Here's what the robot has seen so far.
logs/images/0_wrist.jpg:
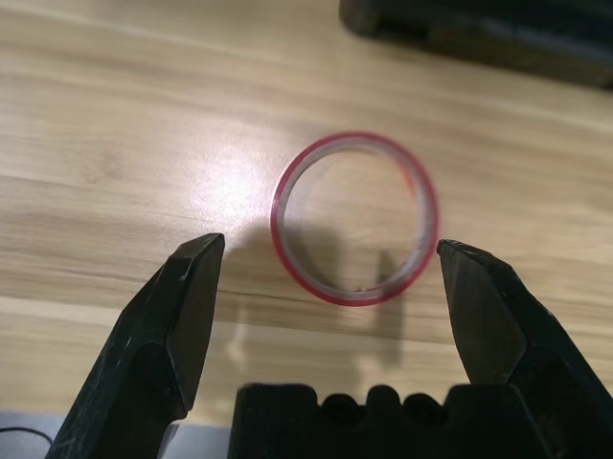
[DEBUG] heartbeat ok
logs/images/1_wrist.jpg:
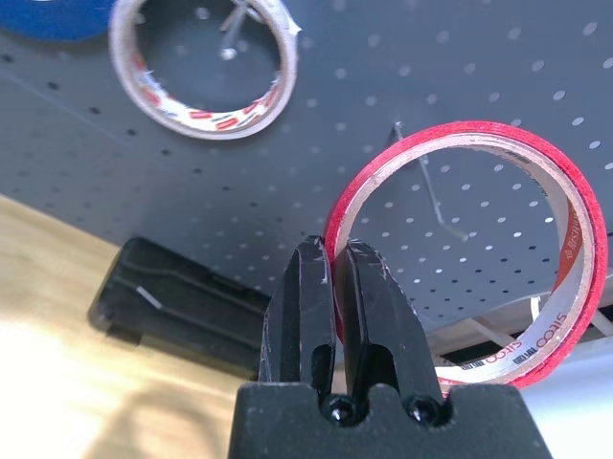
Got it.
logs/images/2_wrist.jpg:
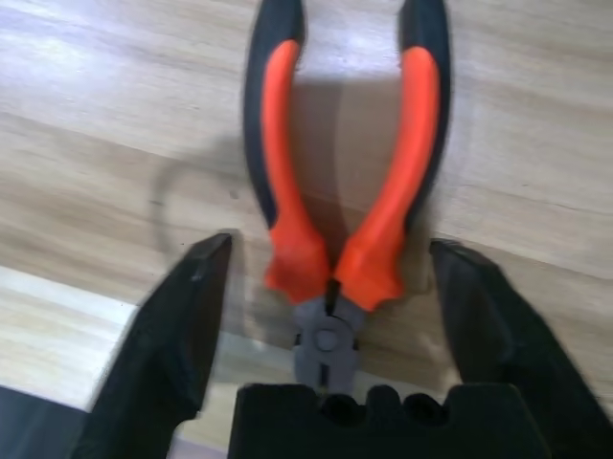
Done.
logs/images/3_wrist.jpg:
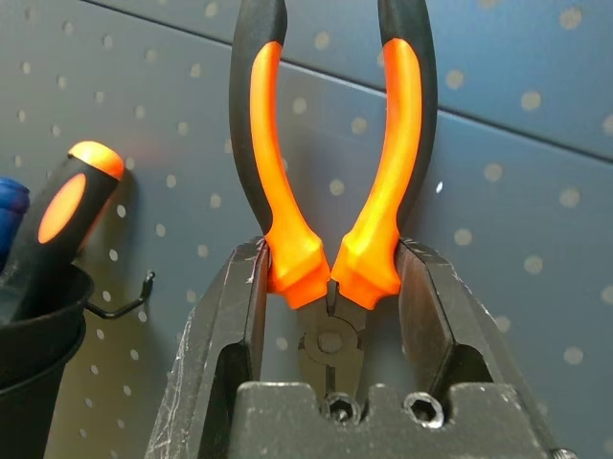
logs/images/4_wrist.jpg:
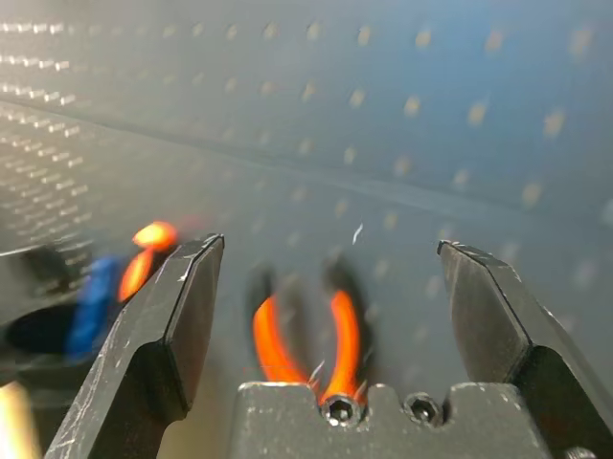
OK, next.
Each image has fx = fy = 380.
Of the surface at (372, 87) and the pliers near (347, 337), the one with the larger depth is the pliers near (347, 337).
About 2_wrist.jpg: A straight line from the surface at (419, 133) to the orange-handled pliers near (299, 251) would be 4.7 cm long.
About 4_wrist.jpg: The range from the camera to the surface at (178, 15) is 21.5 cm.
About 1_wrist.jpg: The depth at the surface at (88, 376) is 29.6 cm.
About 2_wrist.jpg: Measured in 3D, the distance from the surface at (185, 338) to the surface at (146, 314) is 1.1 cm.
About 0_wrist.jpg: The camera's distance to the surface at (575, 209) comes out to 23.3 cm.
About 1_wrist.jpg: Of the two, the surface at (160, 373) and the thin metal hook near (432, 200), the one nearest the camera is the thin metal hook near (432, 200).
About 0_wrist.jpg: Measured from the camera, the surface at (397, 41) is 21.2 cm away.
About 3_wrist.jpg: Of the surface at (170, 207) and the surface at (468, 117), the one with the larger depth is the surface at (170, 207).
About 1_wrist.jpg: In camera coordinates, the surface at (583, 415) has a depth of 40.4 cm.
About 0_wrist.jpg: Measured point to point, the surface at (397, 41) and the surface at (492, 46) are 5.2 cm apart.
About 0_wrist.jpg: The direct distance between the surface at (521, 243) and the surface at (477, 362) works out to 16.0 cm.
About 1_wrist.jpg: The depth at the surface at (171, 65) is 20.7 cm.
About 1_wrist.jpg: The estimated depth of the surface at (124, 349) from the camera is 32.1 cm.
